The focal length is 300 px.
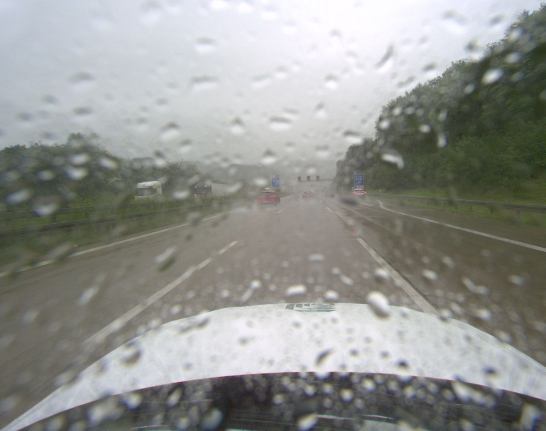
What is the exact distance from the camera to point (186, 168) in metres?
78.6

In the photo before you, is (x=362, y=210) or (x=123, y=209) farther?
(x=362, y=210)

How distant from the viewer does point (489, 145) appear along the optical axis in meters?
24.8

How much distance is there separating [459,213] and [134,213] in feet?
55.9

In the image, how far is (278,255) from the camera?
7.16 meters

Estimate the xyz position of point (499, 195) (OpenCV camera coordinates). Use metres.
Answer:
(16.91, -1.43, 20.60)

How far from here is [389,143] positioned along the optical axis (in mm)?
63297

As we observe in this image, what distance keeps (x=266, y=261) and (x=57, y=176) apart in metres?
42.4

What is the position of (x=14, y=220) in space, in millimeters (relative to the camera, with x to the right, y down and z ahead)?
(-6603, 81, 8656)

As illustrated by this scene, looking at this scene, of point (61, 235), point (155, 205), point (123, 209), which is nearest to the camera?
point (61, 235)

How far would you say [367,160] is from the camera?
240 feet

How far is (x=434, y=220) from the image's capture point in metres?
12.8

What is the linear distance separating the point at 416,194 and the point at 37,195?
45.0 meters

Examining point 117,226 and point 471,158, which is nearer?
point 117,226

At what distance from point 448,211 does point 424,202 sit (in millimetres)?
7561

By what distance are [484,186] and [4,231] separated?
91.4 feet

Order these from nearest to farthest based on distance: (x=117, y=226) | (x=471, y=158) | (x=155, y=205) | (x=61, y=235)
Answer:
(x=61, y=235), (x=117, y=226), (x=155, y=205), (x=471, y=158)

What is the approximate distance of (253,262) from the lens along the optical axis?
642cm

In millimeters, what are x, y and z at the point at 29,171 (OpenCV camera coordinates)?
(-25926, -4892, 35447)

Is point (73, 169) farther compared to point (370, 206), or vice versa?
point (370, 206)

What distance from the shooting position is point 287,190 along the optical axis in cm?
7782

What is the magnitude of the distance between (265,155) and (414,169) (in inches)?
1665

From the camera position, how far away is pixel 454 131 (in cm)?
3667
